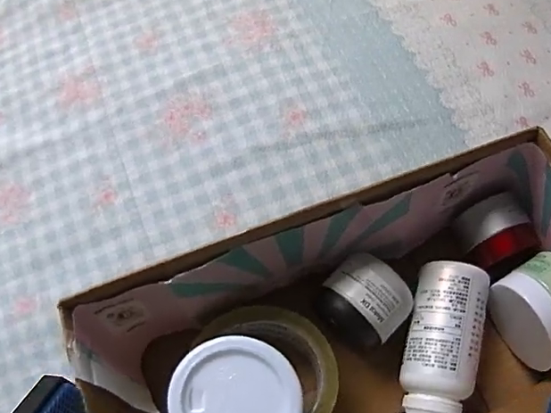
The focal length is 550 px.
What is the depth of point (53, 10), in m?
0.488
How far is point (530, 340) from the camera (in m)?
0.329
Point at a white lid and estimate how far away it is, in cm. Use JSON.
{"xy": [541, 306], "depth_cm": 30.8}
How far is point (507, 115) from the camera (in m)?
0.432
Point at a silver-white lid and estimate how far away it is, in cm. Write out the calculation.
Position in the image: (367, 296)
Opposite edges: (343, 262), (402, 321)
Apparent size = sqrt((402 - 343)**2 + (321 - 262)**2) = 83 px
True size ~ 5.2 cm
Distance = focal length * true size / apparent size = 550 * 5.2 / 83 = 34.5 cm
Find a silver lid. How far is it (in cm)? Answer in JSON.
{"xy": [490, 231], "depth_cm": 34.9}
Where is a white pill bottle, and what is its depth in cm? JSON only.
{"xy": [442, 337], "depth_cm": 32.3}
